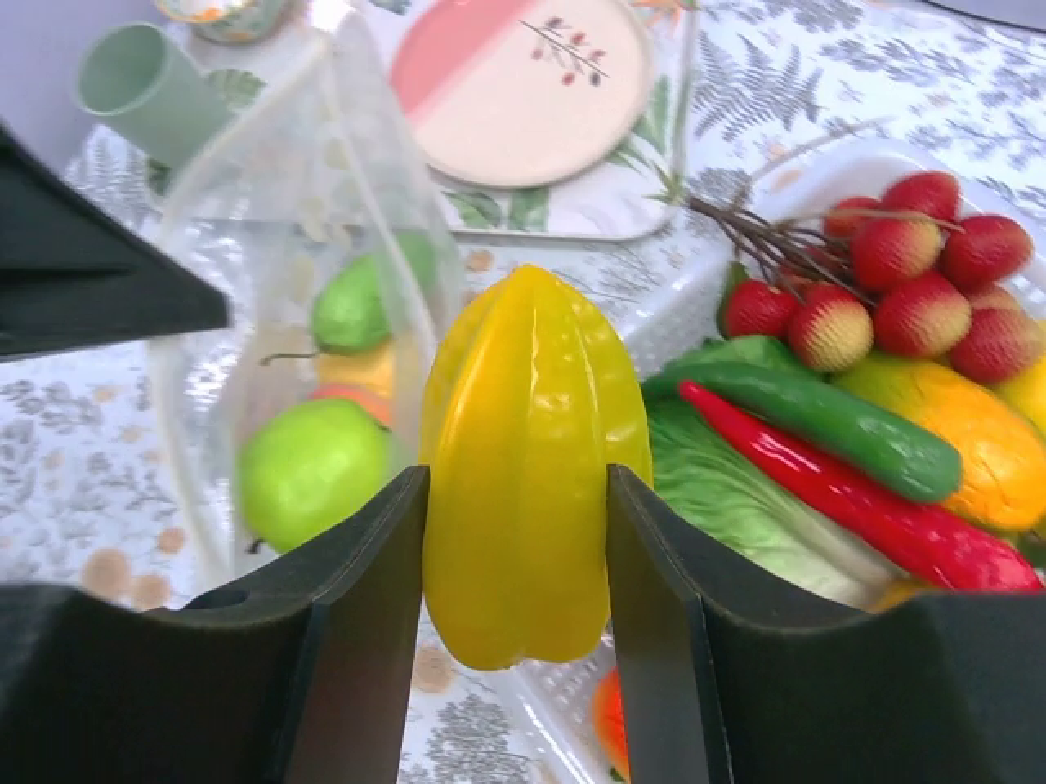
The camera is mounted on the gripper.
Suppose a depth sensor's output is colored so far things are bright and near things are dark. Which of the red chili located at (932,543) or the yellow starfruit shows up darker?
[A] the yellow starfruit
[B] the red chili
A
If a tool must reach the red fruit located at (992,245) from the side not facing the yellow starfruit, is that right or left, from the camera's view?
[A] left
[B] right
B
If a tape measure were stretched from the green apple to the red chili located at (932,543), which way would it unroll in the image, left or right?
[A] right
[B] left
A
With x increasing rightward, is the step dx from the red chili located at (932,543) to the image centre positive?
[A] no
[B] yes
A
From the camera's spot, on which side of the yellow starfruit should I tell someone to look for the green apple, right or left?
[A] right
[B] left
B
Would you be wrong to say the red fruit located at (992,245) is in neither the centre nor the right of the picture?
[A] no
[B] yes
B
